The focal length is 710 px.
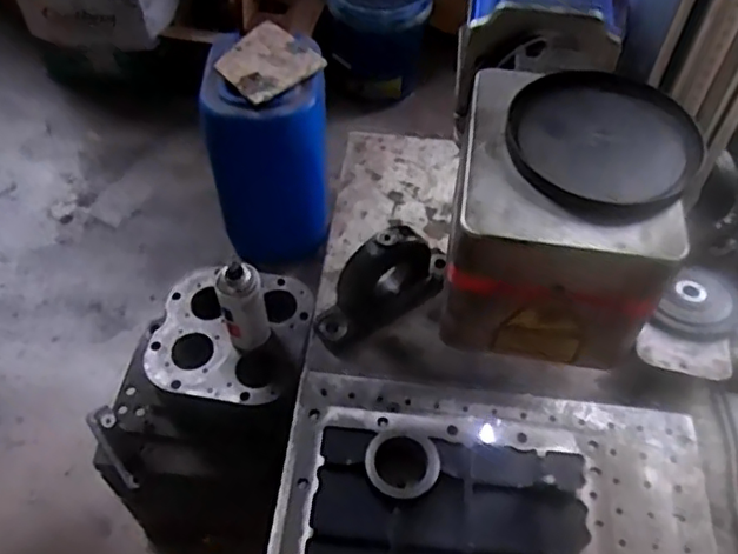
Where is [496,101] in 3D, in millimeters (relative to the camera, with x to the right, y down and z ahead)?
(65, -90, 362)

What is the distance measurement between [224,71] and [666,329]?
1.039 m

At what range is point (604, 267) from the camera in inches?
12.19

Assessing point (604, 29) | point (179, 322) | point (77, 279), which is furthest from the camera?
point (77, 279)

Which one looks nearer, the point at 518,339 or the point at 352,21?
the point at 518,339

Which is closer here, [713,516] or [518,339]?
[518,339]

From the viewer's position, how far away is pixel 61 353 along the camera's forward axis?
151.4cm

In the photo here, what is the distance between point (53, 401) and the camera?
1445 millimetres

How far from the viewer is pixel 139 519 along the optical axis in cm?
124.5

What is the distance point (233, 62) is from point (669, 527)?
1.180 m

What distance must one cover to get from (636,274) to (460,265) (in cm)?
7.7

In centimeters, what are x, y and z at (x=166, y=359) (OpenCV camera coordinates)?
(-28.7, 11.7, 100.4)

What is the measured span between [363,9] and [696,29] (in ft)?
4.960

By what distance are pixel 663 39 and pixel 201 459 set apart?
0.923m

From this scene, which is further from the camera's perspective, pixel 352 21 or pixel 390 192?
pixel 352 21

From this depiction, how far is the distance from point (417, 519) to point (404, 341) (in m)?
0.173

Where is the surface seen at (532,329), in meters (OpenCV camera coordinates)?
(0.082, 0.027, 0.355)

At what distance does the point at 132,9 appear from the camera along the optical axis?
1.911 m

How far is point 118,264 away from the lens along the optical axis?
1.674 meters

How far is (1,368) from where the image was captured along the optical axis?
148.2 cm

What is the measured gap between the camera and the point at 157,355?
3.288 ft

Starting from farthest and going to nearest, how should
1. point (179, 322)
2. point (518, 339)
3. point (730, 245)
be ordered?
point (179, 322) → point (730, 245) → point (518, 339)

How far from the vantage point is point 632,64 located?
0.512 m
